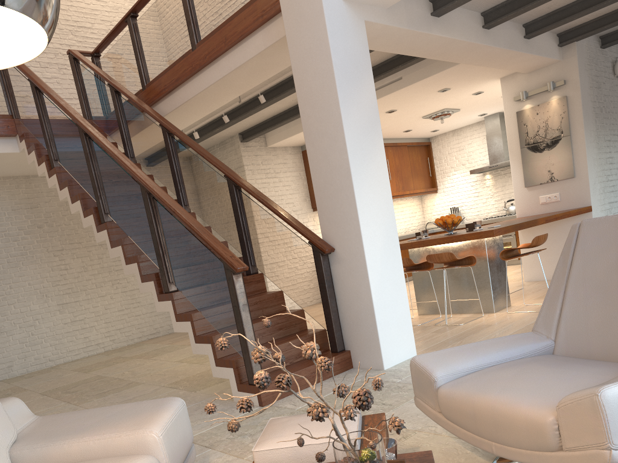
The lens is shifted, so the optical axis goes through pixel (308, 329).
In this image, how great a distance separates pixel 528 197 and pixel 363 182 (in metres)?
4.13

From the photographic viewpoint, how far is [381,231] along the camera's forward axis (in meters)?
4.26

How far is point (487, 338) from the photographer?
4692 millimetres

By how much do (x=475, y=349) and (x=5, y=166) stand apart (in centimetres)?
707

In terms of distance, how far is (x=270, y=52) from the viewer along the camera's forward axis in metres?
4.76

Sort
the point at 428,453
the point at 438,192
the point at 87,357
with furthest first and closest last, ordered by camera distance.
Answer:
the point at 438,192, the point at 87,357, the point at 428,453

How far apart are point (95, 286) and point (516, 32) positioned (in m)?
6.84

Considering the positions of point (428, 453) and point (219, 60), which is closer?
point (428, 453)

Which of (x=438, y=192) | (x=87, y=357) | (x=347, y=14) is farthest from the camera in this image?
(x=438, y=192)

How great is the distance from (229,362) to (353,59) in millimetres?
2519

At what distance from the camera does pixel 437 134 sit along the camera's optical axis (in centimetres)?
1097

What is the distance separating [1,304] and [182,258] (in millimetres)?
4740

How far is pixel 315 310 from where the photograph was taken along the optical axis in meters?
4.63

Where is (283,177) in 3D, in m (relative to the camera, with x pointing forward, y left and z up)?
(9.09, 0.44, 2.63)

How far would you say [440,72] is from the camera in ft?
20.7

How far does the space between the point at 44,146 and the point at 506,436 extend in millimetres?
6038

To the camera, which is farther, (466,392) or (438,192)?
(438,192)

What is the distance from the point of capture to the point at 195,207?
5.64 m

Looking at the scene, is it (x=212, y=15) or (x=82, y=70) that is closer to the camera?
(x=212, y=15)

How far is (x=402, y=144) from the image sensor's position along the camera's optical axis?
10540 millimetres

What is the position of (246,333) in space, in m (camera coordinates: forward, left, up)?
(3.87, 0.46, -0.03)

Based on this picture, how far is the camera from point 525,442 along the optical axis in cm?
187

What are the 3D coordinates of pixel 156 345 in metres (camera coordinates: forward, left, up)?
(8.24, 2.39, -0.25)
